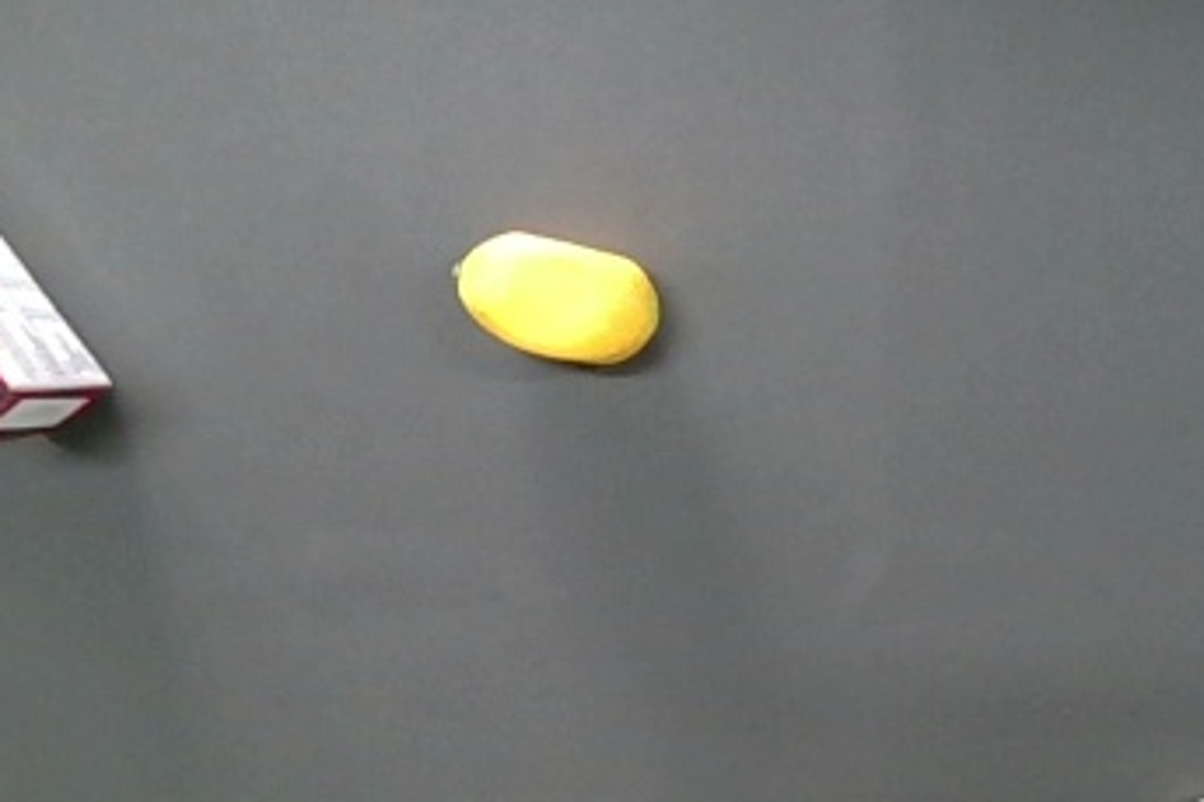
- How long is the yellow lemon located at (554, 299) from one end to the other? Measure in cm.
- 8.4 centimeters
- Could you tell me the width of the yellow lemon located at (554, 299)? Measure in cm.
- 4.7 centimeters
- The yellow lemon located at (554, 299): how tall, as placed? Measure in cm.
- 3.8 centimeters
